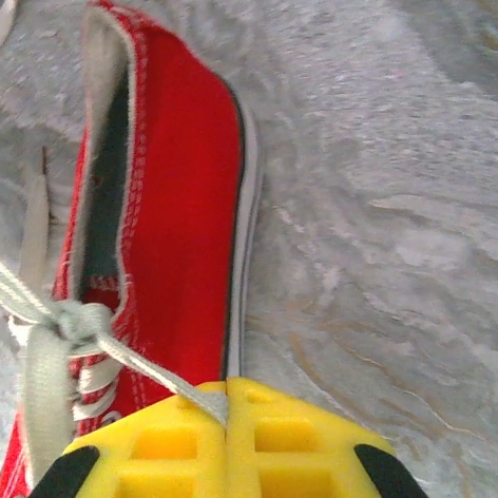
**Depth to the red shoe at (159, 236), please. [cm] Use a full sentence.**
The red shoe at (159, 236) sits 13.9 cm from the camera.

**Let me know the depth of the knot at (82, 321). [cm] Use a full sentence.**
Seen from the camera, the knot at (82, 321) lies at a depth of 10.1 cm.

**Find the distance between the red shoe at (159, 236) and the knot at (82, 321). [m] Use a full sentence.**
The red shoe at (159, 236) and the knot at (82, 321) sit about 0.045 m from each other.

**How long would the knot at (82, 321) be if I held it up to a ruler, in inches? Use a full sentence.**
The physical length of the knot at (82, 321) comes to roughly 0.5 in.

